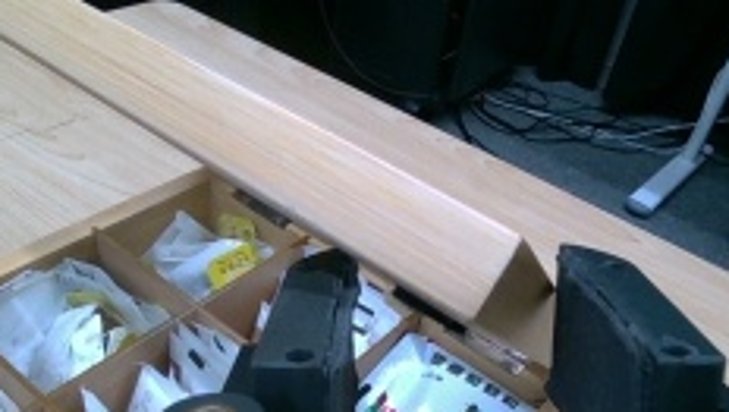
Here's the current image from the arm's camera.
Question: How far is the spot at pixel (x=699, y=309) away from the spot at pixel (x=391, y=99)?
(A) 0.4 m
(B) 1.0 m
(C) 0.6 m
(D) 1.6 m
Answer: D

Question: How far is the spot at pixel (x=318, y=26) away from the spot at pixel (x=705, y=152)?
(A) 0.4 m
(B) 1.2 m
(C) 0.7 m
Answer: B

Question: How far is the spot at pixel (x=466, y=83) away from the spot at pixel (x=620, y=146)?
(A) 0.5 m
(B) 0.8 m
Answer: A

Question: depth of the spot at pixel (x=466, y=83)
(A) 2.1 m
(B) 1.4 m
Answer: A

